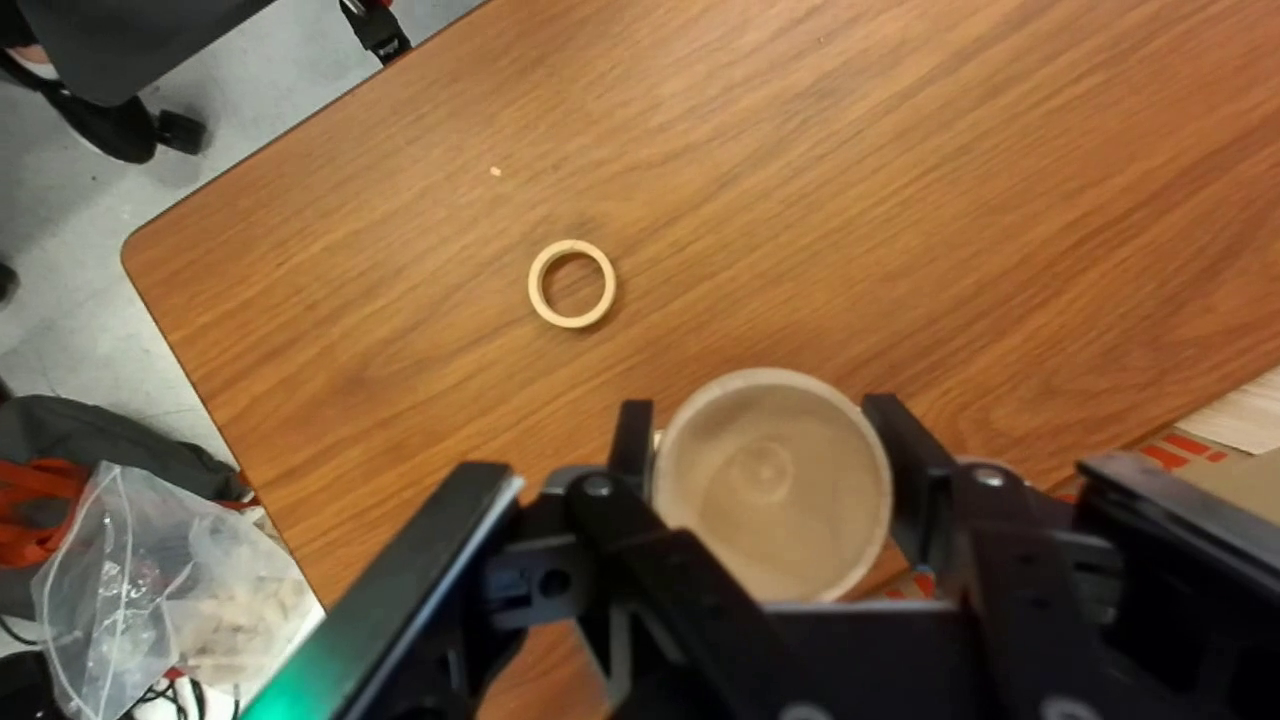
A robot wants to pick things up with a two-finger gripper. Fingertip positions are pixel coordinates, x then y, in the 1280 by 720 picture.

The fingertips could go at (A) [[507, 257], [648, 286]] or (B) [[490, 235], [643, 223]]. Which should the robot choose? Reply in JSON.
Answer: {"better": "A", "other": "slips"}

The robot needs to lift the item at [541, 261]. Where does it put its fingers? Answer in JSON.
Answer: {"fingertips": [[544, 343], [606, 228]]}

